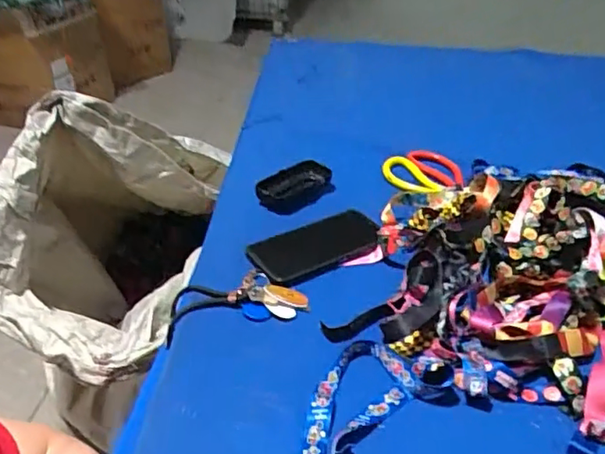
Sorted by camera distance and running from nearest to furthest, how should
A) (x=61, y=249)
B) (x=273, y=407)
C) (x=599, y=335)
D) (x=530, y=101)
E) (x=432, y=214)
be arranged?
(x=273, y=407), (x=599, y=335), (x=432, y=214), (x=61, y=249), (x=530, y=101)

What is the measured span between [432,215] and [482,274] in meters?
0.14

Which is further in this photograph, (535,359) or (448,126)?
(448,126)

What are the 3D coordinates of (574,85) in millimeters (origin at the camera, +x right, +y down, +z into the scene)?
(634, -328, 1337)

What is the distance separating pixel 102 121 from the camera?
0.94 metres

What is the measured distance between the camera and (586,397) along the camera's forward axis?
0.50 m

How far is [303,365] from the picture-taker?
1.721 feet

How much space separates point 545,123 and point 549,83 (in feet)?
0.39

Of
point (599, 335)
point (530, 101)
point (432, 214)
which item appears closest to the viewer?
point (599, 335)

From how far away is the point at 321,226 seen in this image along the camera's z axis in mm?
716

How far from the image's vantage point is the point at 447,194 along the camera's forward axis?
2.376ft

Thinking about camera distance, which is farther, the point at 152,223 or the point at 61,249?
the point at 152,223

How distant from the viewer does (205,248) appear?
3.091 ft

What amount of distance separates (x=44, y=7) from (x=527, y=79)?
1712 millimetres

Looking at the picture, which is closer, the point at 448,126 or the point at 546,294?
the point at 546,294

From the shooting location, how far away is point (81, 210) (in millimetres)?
1444

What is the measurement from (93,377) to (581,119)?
124.9 centimetres

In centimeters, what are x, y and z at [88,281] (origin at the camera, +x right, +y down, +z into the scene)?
(-44.6, 11.5, 120.7)

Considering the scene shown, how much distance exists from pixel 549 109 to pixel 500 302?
0.98 meters

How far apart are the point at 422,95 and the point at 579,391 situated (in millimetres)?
1018

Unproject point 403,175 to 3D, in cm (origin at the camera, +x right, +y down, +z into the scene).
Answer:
(14.9, -7.6, 84.8)

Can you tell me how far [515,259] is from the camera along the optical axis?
0.61 meters

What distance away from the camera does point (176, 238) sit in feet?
4.85
